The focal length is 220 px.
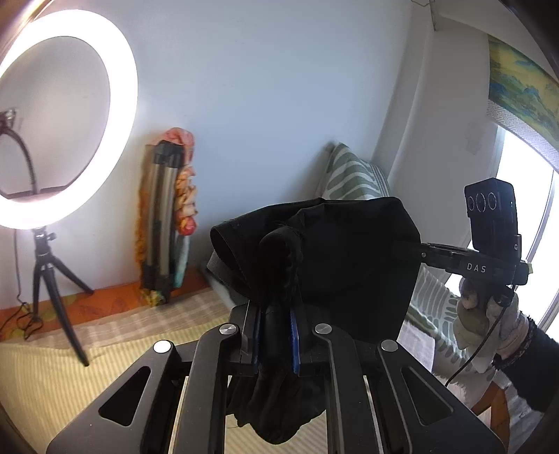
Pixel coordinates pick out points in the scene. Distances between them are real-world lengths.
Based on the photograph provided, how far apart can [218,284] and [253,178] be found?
264 millimetres

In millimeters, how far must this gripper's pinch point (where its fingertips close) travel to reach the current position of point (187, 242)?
288

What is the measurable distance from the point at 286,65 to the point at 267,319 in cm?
52.0

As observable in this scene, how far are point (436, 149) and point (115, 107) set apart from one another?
1.37 m

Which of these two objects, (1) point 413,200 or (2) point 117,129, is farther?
(1) point 413,200

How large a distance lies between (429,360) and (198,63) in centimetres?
94.6

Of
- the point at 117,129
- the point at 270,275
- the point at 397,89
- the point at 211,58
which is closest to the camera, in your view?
the point at 270,275

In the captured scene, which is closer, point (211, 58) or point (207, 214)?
point (211, 58)

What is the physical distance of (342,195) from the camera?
0.69 metres

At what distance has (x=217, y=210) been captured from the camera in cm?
48.1

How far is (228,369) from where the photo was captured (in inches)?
2.58

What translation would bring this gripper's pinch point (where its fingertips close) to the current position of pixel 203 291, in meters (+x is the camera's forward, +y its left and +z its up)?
(0.304, 0.155, -0.097)

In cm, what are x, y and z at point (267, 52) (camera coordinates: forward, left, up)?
(34.2, 1.7, 37.6)

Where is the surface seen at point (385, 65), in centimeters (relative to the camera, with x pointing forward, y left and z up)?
(69.8, -52.5, 78.7)

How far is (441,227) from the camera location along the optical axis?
0.99m

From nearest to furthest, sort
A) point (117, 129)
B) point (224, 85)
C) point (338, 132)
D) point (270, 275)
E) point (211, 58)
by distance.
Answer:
point (270, 275) → point (117, 129) → point (211, 58) → point (224, 85) → point (338, 132)

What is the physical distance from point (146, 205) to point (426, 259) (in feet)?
1.34

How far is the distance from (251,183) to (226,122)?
172mm

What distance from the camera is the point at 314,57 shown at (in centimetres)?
43.1

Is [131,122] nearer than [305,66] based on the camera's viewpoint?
Yes

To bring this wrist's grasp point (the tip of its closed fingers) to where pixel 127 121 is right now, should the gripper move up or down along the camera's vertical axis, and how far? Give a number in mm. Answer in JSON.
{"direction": "up", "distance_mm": 164}

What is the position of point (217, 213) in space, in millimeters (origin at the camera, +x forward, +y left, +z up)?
(484, 135, 39)

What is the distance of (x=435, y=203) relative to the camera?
3.241ft

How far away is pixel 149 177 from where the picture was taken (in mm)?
304

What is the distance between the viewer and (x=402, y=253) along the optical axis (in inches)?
7.82

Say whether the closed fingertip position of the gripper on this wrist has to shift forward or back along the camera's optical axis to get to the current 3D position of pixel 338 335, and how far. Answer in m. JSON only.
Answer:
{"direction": "back", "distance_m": 0.057}

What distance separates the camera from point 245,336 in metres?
0.08
